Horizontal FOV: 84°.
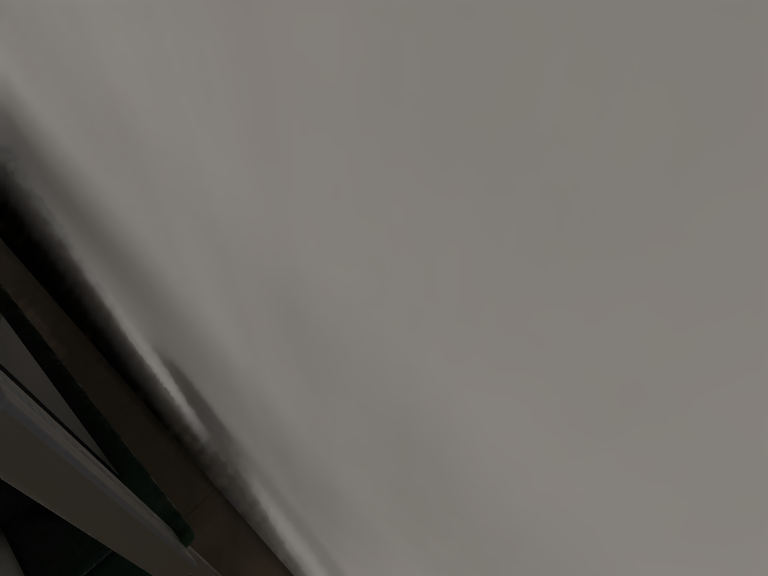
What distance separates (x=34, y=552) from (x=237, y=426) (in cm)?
83.1

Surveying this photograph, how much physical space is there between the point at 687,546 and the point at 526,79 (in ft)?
0.41

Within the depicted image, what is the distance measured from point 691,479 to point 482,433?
6.3 centimetres

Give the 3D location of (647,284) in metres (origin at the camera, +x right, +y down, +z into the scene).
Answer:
(0.051, -0.001, 0.082)

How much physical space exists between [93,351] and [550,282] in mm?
2473

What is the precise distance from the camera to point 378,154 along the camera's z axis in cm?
11.0

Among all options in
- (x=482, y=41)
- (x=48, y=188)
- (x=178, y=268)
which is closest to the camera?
(x=482, y=41)

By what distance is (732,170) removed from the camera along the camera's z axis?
0.208 ft

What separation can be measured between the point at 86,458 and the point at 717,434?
774 millimetres

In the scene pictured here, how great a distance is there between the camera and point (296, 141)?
13.0 cm

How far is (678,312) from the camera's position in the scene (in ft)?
0.26

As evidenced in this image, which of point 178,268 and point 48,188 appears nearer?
point 178,268

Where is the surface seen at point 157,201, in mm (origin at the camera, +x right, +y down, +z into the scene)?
(-133, -51, 248)

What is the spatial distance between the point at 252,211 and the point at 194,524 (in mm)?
1745

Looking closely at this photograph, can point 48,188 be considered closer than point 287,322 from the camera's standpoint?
No

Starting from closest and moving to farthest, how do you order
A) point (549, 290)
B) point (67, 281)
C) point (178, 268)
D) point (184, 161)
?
point (549, 290) → point (184, 161) → point (178, 268) → point (67, 281)

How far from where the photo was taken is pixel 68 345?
2.09 metres

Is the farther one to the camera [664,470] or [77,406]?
[77,406]

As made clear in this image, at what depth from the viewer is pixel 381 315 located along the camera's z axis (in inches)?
5.99

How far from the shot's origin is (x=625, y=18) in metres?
0.06

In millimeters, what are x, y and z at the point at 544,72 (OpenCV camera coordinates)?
(28, -37, 73)

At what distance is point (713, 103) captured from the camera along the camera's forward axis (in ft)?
0.20

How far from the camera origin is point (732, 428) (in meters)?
0.09
